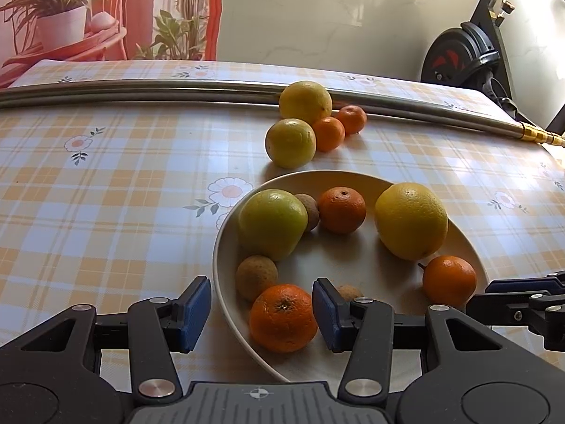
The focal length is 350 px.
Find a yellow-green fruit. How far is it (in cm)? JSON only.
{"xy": [410, 215], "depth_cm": 23.0}
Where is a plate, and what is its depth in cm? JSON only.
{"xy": [356, 260], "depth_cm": 25.0}
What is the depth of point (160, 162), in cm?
32.1
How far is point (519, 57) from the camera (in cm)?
106.7
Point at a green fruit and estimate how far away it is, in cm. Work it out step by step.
Position in the image: (272, 220)
Edges: (259, 254), (283, 190)
Apparent size = sqrt((283 - 259)^2 + (254 - 190)^2) = 68 px
Actual size: about 4.4 cm
Depth = focal length * actual size / apparent size = 350 * 4.4 / 68 = 22.6 cm
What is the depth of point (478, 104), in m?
0.567
